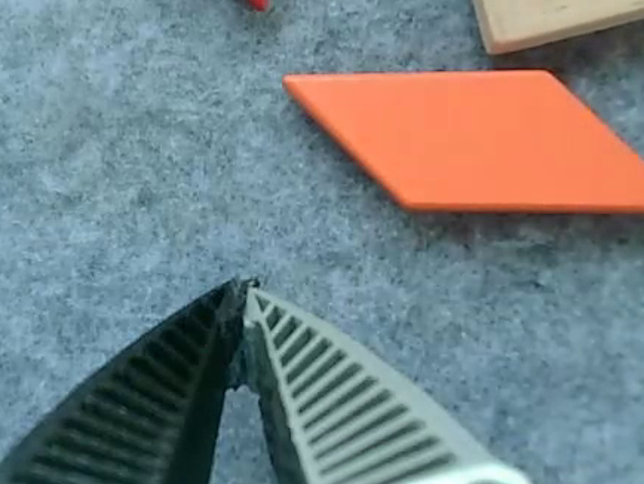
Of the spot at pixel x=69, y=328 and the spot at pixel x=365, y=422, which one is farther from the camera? the spot at pixel x=69, y=328
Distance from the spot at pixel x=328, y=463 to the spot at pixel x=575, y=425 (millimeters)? roughly 64 mm
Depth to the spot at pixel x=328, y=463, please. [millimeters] roughly 85 mm
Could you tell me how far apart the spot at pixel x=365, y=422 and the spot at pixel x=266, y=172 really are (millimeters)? roughly 60 mm
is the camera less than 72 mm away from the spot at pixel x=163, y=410 no
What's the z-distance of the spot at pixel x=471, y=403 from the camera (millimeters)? roughly 131 mm
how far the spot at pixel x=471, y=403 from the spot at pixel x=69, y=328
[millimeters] roughly 82 mm
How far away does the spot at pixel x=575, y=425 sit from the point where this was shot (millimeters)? roughly 130 mm
